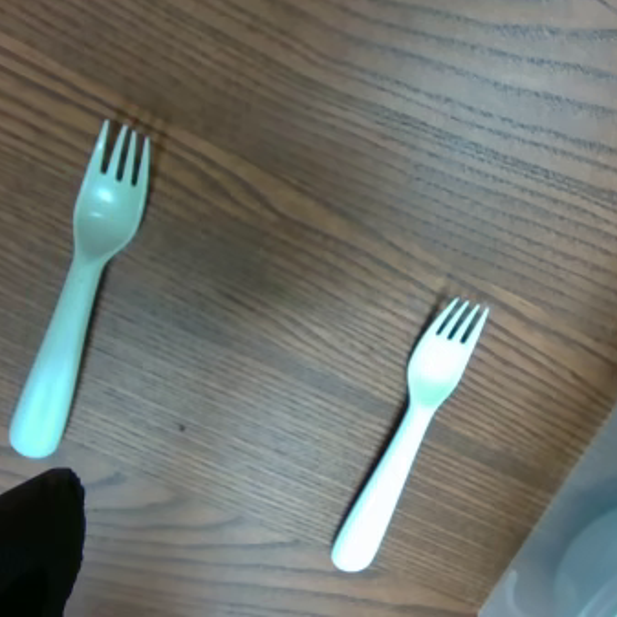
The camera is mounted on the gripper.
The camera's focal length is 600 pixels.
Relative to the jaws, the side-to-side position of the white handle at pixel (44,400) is 146 mm to the left.
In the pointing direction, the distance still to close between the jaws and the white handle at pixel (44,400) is 140 mm.
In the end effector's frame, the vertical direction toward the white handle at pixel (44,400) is down.
